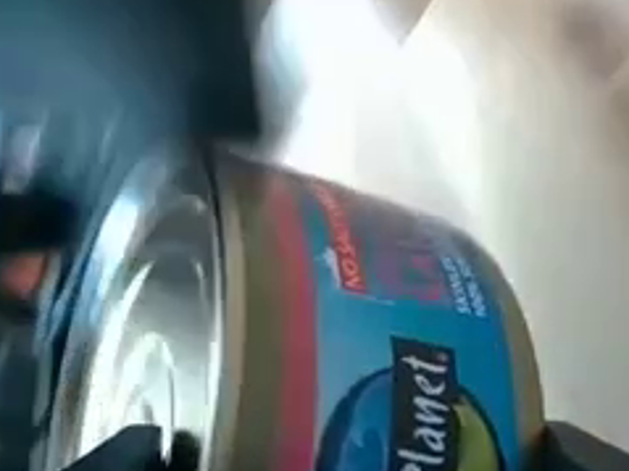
Input: From where this photo was taken, how far away is the surface at 622,309? Don't use digits.
Output: Fourteen centimetres.
Input: Hey, which is nearer the camera, the surface at 606,372 or the surface at 551,464?
Output: The surface at 551,464.
Input: How far off is the surface at 103,338 from the surface at 551,464? Don't use digits.
Output: Seven centimetres.
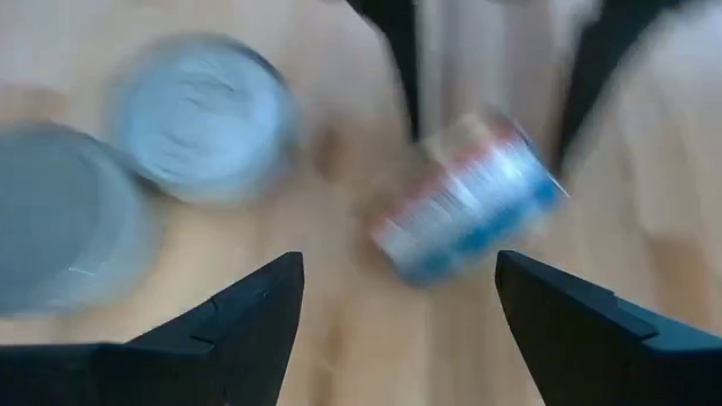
Input: From where this photo was taken, how far away is the surface at 628,373? Don't use digits.
Output: Six centimetres.
Input: How far off is the surface at 372,188 from the surface at 628,373? Don't use digits.
Output: Sixteen centimetres.
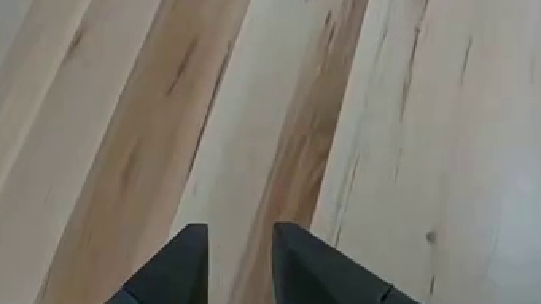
Input: From where this photo was taken, how far away is the surface at 172,234? Don't use digits.
Output: Sixteen centimetres.
Input: How far off is the surface at 400,51 from the surface at 188,253? Don't use digits.
Output: Ten centimetres.
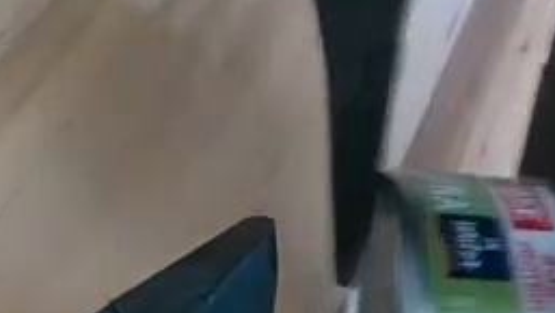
Input: From where this photo was taken, how far away is the surface at 305,63? Don't use digits.
Output: Nineteen centimetres.
Input: How far off is the surface at 305,63 from the surface at 87,93? Don't use digits.
Output: Six centimetres.
